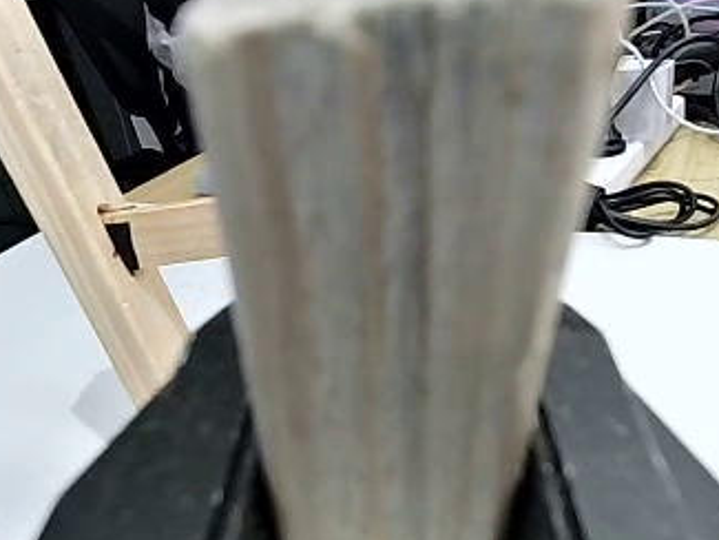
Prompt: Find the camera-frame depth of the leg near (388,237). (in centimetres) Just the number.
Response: 5

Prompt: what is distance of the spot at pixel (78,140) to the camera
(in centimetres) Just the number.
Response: 27

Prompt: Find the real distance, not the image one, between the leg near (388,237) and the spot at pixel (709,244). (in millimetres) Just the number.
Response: 431

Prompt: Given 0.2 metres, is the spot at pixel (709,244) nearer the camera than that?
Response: no

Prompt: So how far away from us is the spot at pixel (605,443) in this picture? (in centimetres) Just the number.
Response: 6

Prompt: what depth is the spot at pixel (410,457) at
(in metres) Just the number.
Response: 0.06

